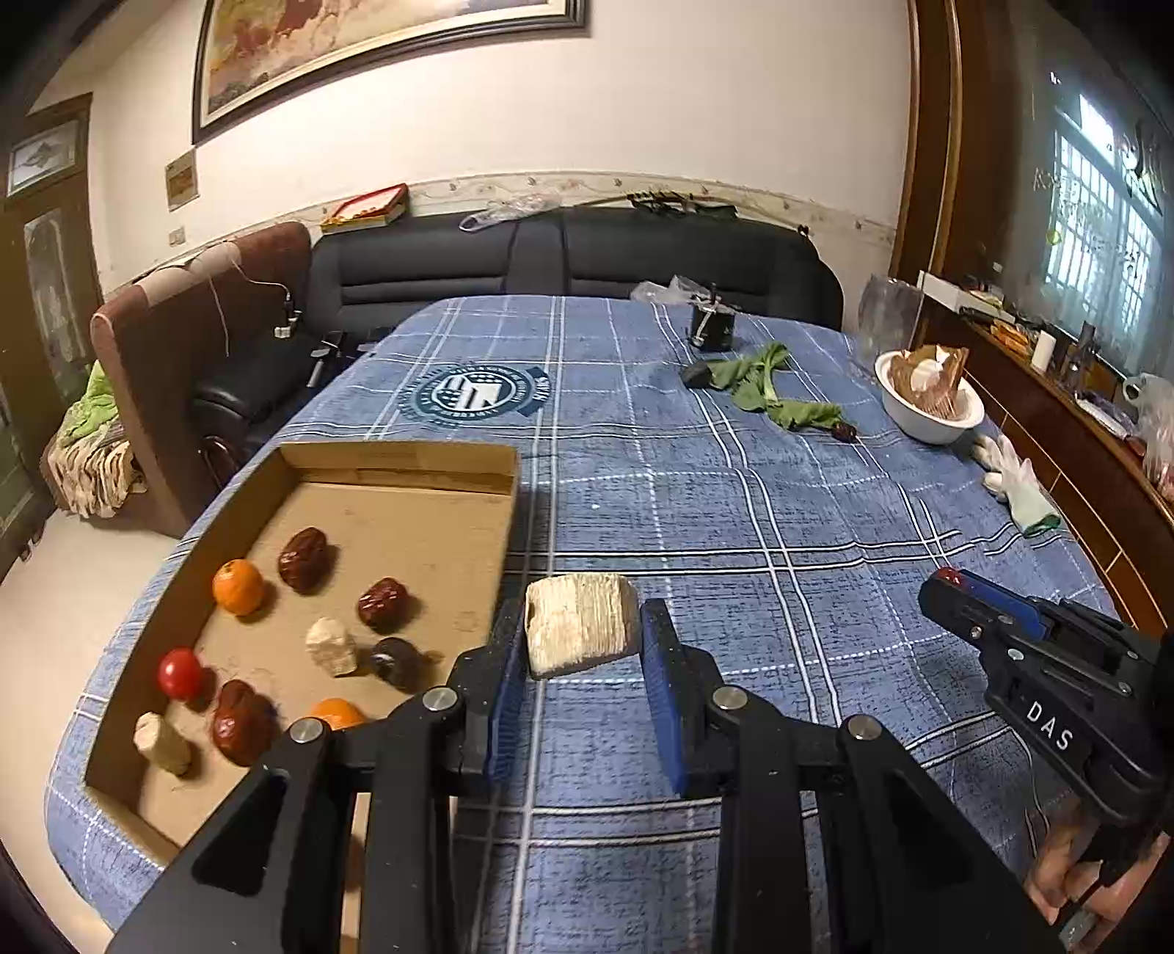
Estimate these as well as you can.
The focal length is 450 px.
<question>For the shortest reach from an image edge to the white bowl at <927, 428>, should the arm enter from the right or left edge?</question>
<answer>right</answer>
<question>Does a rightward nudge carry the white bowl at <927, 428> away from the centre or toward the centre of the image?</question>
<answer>away from the centre</answer>
